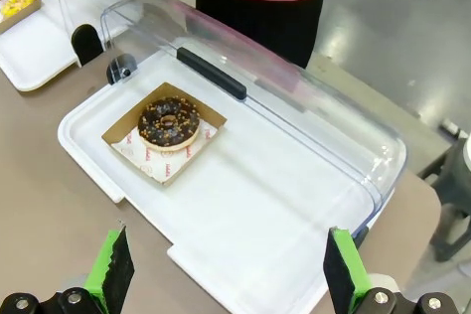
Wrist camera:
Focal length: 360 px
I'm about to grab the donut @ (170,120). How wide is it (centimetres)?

About 9.2cm.

